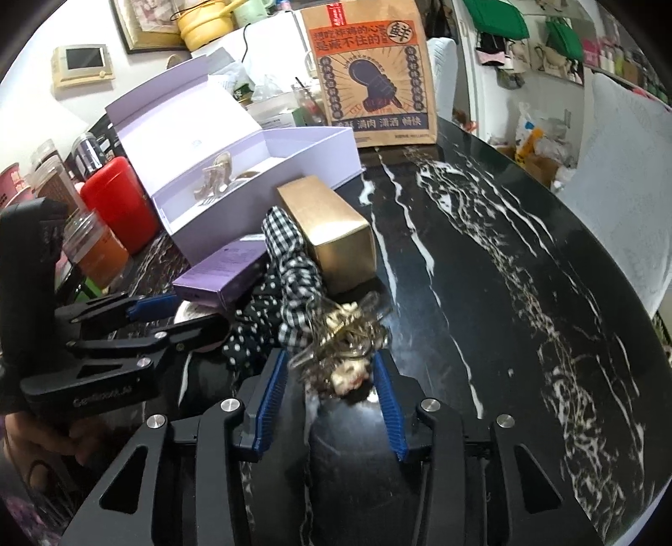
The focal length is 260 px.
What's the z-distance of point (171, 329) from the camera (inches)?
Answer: 5.1
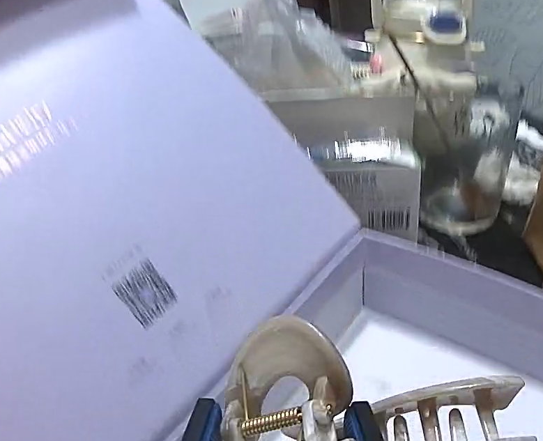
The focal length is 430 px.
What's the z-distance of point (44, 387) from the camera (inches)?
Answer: 4.9
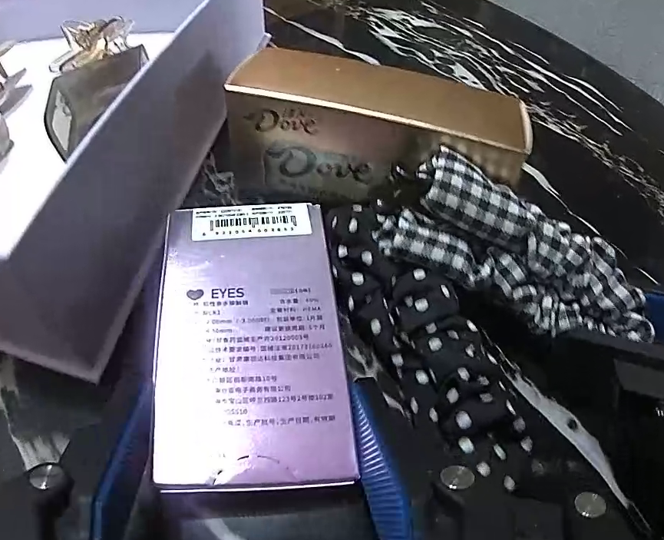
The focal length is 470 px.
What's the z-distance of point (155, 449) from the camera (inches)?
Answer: 4.0
